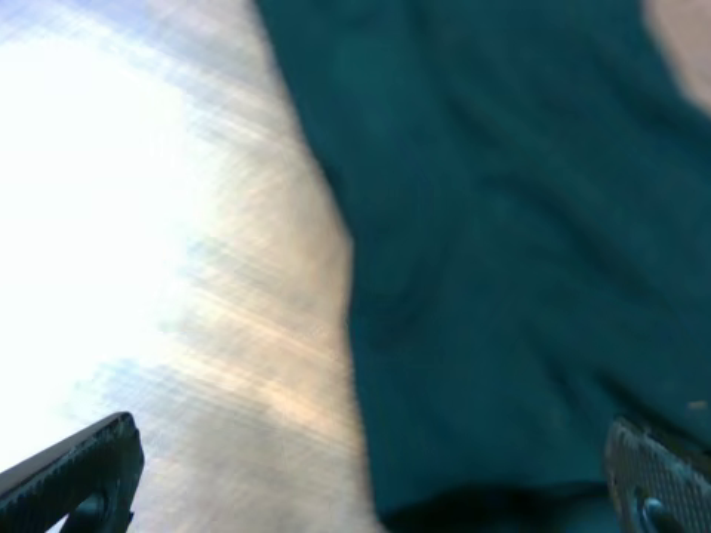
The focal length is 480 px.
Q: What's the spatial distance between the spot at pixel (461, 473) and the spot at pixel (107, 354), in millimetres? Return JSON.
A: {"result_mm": 168}
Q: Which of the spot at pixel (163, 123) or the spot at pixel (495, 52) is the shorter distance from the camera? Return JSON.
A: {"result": "spot at pixel (163, 123)"}
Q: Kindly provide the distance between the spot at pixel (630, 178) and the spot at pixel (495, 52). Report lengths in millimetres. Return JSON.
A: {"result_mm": 107}
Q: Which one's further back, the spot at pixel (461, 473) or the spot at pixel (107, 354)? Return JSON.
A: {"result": "spot at pixel (461, 473)"}
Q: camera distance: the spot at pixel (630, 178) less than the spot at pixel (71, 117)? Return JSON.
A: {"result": false}
